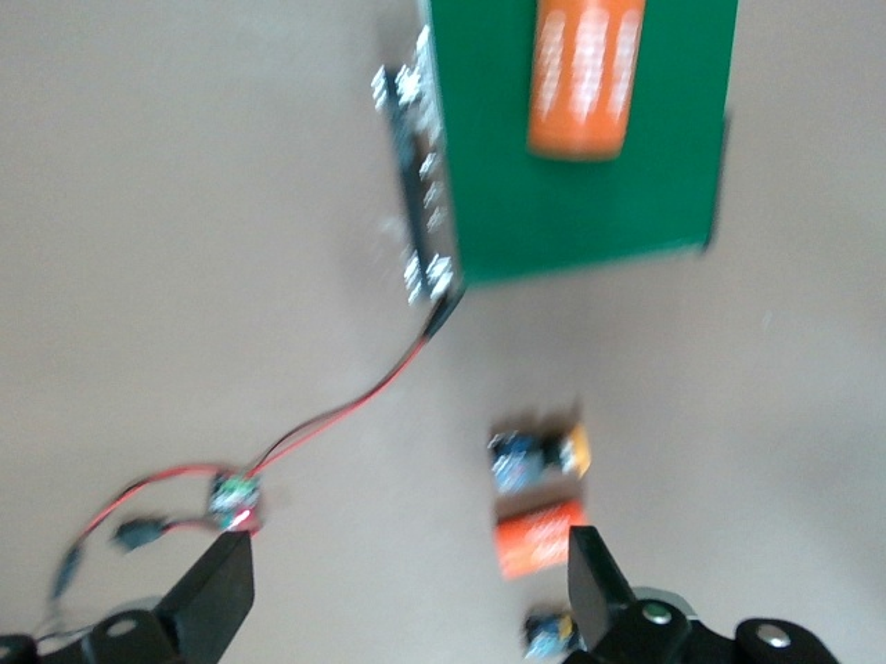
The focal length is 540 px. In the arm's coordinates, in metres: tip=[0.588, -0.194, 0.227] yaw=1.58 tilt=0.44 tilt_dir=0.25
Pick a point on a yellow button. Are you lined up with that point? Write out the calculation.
Yellow button: at (540, 454)
Where the gripper would land: (393, 263)
Error right in the picture ≈ 0.108 m
Error up in the picture ≈ -0.161 m
Picture right, in the arm's axes = (cos(yaw), sin(yaw)) = (cos(1.58), sin(1.58)) = (-0.009, 1.000)
Picture up, in the arm's axes = (-sin(yaw), cos(yaw)) = (-1.000, -0.009)
Move = error right × picture right + error up × picture up = 0.108 × (-0.009, 1.000) + (-0.161) × (-1.000, -0.009) = (0.160, 0.109) m
Goal = tip + move = (0.588, -0.194) + (0.160, 0.109) = (0.748, -0.085) m
Distance to move = √(0.160² + 0.109²) = 0.194 m
Lined up (within 0.02 m)? 0.194 ≥ 0.02, so no
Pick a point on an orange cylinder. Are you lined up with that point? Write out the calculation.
Orange cylinder: at (540, 537)
Where the gripper would land: (393, 263)
Error right in the picture ≈ 0.112 m
Error up in the picture ≈ -0.249 m
Picture right, in the arm's axes = (cos(yaw), sin(yaw)) = (cos(1.58), sin(1.58)) = (-0.009, 1.000)
Picture up, in the arm's axes = (-sin(yaw), cos(yaw)) = (-1.000, -0.009)
Move = error right × picture right + error up × picture up = 0.112 × (-0.009, 1.000) + (-0.249) × (-1.000, -0.009) = (0.248, 0.114) m
Goal = tip + move = (0.588, -0.194) + (0.248, 0.114) = (0.836, -0.080) m
Distance to move = √(0.248² + 0.114²) = 0.273 m
Lined up (within 0.02 m)? 0.273 ≥ 0.02, so no
